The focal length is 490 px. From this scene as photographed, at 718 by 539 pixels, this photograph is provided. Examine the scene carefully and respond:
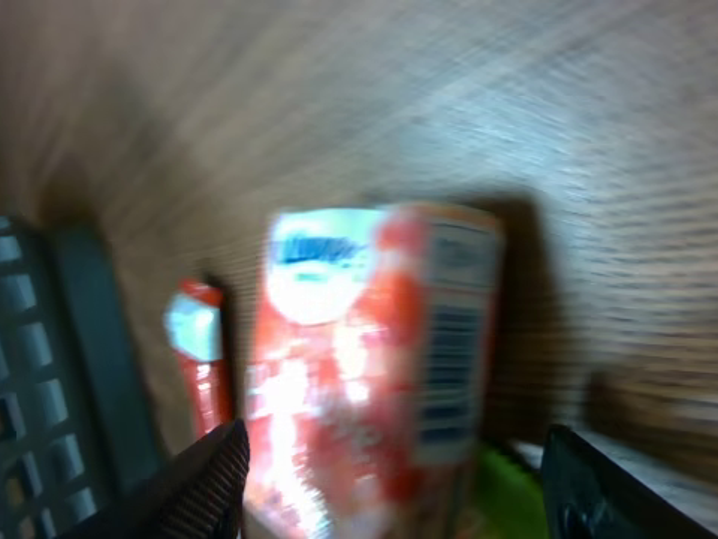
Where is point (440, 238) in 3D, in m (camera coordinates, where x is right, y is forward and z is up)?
(0.015, 0.088, 0.006)

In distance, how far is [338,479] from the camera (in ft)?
0.305

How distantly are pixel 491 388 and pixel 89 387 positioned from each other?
0.294 m

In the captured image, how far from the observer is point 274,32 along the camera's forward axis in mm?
145

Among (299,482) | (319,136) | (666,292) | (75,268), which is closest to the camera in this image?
(666,292)

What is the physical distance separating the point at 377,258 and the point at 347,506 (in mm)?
47

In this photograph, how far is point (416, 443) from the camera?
0.283 feet

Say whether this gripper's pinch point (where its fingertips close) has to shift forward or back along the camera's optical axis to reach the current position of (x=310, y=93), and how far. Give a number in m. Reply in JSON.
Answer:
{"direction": "forward", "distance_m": 0.044}

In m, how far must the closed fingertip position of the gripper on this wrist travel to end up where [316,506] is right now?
0.020

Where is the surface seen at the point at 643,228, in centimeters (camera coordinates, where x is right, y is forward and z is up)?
(4.9, 8.0, 0.7)

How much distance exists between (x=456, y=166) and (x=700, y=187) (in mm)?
48

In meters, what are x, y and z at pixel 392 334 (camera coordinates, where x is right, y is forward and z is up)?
(0.006, 0.087, -0.012)

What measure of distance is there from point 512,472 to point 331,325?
55mm

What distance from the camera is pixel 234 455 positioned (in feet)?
0.293

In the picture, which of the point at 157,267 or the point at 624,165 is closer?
the point at 624,165

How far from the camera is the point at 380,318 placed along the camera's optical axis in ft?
0.291

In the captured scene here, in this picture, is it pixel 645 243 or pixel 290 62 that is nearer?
pixel 645 243

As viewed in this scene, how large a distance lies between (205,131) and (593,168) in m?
0.151

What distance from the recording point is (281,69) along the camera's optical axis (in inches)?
5.78

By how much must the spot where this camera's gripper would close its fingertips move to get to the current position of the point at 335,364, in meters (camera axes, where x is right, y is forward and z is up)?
(-0.011, 0.001, 0.016)

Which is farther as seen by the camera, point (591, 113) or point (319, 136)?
point (319, 136)

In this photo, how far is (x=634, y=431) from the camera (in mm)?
89

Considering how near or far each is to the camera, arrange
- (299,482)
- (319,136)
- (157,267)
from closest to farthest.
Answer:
(299,482) → (319,136) → (157,267)

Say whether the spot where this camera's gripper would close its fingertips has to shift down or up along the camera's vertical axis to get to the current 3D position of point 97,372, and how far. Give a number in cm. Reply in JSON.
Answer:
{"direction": "down", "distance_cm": 3.2}

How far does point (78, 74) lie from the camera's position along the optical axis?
0.291m

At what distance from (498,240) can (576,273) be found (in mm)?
16

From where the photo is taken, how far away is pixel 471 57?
0.098m
